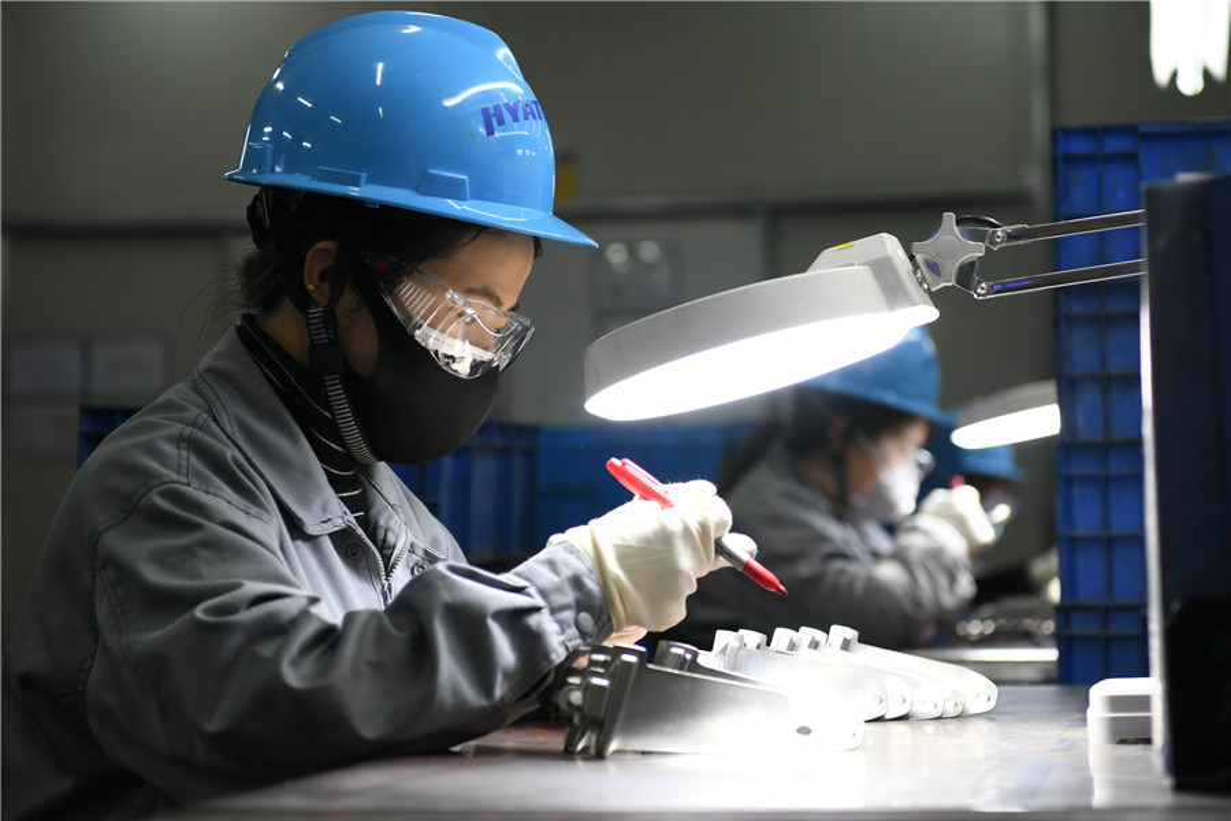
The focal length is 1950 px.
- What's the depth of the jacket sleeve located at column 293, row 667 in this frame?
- 118 cm.
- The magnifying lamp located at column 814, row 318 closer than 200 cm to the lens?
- Yes.
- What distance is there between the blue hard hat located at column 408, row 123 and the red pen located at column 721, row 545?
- 39 cm.
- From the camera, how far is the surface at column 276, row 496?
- 133 cm.
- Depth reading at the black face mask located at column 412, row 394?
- 144 cm.
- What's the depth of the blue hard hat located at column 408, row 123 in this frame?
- 142 cm.
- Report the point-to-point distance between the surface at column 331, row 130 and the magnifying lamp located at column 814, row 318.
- 42 cm.
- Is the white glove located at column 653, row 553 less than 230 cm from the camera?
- Yes.
